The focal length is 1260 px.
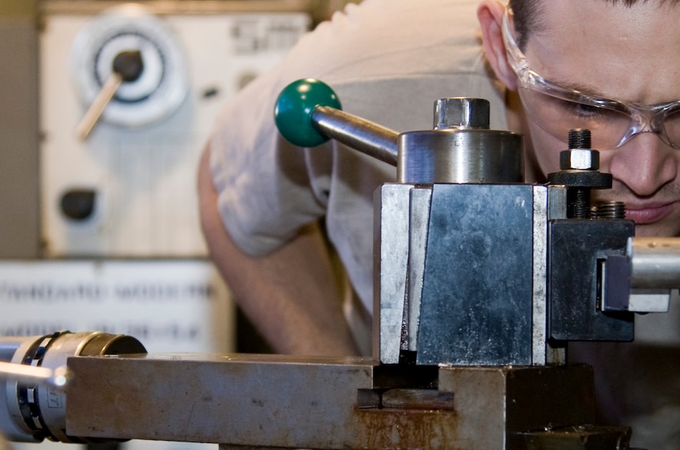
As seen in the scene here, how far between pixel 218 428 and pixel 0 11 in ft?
12.9

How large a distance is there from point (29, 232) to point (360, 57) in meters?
1.05

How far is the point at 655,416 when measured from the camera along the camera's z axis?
1.20 metres

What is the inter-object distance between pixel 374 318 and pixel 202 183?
0.76 metres

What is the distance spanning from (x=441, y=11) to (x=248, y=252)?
0.36 meters

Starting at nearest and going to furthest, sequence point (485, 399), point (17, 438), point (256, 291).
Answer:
point (485, 399)
point (17, 438)
point (256, 291)

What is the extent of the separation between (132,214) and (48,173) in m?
0.16

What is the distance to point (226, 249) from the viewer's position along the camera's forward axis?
4.82 feet

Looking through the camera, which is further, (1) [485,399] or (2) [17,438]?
(2) [17,438]

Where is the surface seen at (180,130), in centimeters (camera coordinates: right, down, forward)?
(-27, -16, 214)

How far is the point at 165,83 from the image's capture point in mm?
2118

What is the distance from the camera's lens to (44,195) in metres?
2.14

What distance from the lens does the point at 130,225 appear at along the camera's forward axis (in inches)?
84.1

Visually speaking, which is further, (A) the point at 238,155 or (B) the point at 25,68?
(B) the point at 25,68

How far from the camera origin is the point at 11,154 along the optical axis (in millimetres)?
2133

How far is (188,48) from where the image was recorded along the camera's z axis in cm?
213

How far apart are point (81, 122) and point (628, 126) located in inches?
52.0

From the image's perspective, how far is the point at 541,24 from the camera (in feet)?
3.39

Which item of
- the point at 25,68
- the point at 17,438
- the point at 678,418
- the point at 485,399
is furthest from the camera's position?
the point at 25,68

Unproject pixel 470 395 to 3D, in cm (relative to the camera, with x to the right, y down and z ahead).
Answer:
(8, 10, 73)

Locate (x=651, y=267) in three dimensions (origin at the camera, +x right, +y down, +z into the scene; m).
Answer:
(0.17, 0.02, 0.68)

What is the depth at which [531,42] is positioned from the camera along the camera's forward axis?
105cm
